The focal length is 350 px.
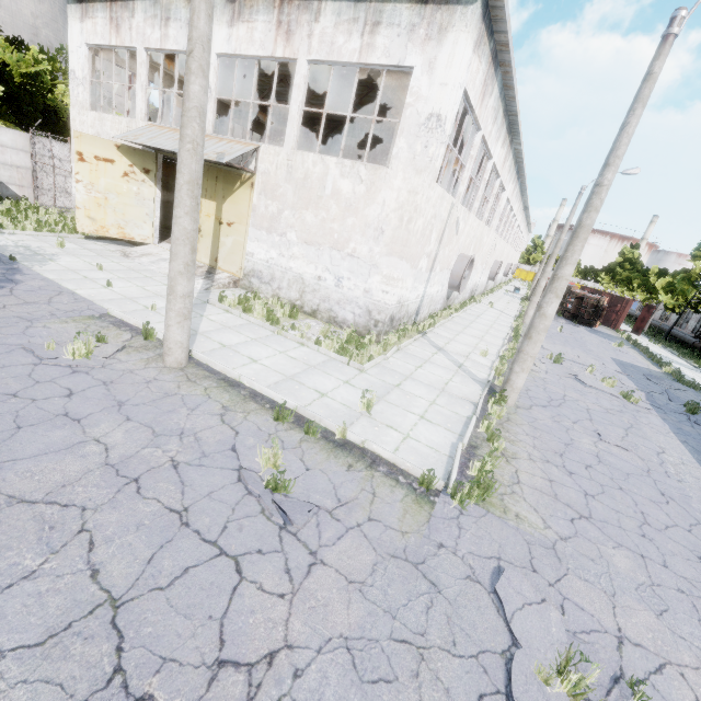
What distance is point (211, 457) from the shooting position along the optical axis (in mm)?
5180

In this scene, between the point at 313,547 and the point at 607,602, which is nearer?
the point at 313,547

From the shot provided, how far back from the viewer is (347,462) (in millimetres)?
5820

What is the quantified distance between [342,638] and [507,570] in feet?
7.66

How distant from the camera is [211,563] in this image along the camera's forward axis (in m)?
3.73

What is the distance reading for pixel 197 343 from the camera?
8648 millimetres

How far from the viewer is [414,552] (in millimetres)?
4488

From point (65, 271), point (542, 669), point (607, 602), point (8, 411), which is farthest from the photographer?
point (65, 271)

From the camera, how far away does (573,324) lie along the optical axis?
3019 cm

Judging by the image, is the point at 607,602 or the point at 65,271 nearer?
the point at 607,602

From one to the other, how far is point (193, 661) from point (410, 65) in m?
13.1

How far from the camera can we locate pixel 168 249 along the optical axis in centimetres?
1623

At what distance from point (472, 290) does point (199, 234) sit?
21.0 metres

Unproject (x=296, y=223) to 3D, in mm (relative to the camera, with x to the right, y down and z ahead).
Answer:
(-1955, -4562, 12641)

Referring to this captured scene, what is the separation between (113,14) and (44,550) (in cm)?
2065

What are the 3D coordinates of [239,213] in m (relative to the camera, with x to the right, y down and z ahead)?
(-4.34, -5.37, 13.70)

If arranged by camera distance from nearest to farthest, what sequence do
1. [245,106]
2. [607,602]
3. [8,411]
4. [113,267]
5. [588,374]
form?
[607,602] → [8,411] → [113,267] → [588,374] → [245,106]

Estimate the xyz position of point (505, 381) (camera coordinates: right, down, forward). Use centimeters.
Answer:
(430, 87, 973)

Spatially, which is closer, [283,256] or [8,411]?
[8,411]

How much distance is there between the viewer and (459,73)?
31.3ft

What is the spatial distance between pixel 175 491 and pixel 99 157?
16.0m

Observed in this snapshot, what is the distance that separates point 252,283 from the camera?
46.3 ft

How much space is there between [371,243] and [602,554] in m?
9.56
